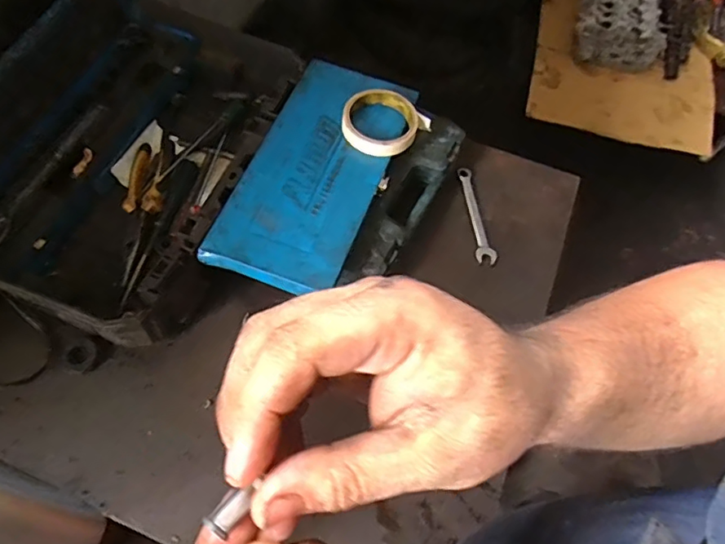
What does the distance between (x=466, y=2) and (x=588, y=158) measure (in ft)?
2.31

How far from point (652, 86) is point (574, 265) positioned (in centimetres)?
69.7

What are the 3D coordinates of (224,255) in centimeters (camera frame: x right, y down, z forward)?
(-14.7, -1.7, 57.0)

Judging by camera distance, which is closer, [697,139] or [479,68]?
[697,139]

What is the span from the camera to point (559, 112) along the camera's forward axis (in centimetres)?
158.9

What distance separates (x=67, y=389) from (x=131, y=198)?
236 millimetres

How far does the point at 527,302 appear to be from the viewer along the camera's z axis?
672mm

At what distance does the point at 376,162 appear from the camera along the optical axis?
64.4 centimetres

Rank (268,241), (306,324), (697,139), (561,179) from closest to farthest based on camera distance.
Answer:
(306,324), (268,241), (561,179), (697,139)

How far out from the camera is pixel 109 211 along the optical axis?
0.67 meters

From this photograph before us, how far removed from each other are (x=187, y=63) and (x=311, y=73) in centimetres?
18.2

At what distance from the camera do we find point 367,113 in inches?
27.02

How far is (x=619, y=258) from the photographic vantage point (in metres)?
2.05

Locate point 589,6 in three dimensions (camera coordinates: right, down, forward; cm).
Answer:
(70.0, -82.0, 170.5)

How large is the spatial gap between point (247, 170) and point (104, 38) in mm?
290

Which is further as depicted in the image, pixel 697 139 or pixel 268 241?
pixel 697 139

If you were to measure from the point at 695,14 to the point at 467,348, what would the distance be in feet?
6.59

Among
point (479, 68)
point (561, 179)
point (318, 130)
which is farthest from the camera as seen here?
point (479, 68)

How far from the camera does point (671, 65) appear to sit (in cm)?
166.9

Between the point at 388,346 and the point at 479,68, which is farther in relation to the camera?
the point at 479,68

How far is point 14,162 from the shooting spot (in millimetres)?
636

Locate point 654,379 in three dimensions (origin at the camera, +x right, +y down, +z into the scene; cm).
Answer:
(13.3, 4.9, 25.3)

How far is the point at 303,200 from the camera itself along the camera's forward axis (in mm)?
612
